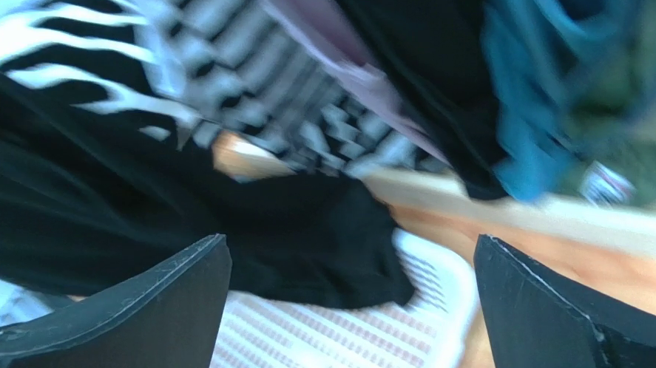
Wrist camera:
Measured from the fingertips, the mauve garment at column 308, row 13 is 0.200 metres away.
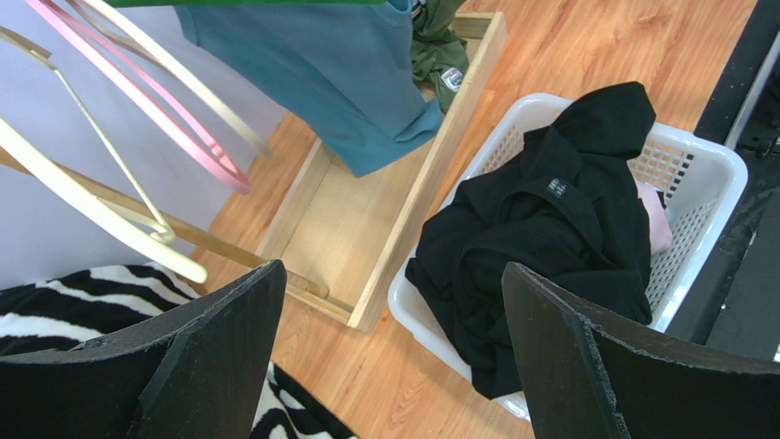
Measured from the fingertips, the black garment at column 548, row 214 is 0.282 metres away.
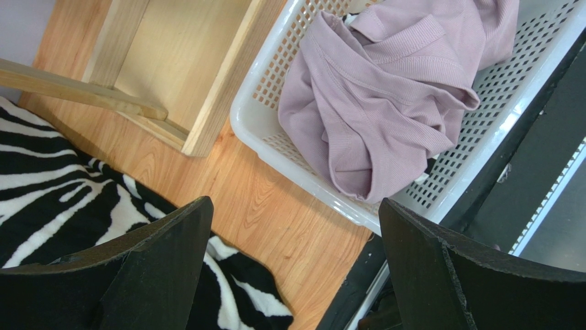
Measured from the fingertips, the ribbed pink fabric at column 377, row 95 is 0.196 metres away.
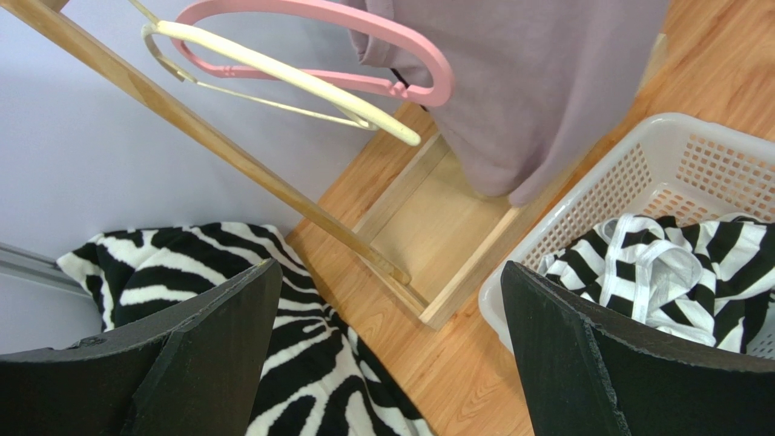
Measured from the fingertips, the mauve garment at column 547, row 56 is 0.342 metres away.
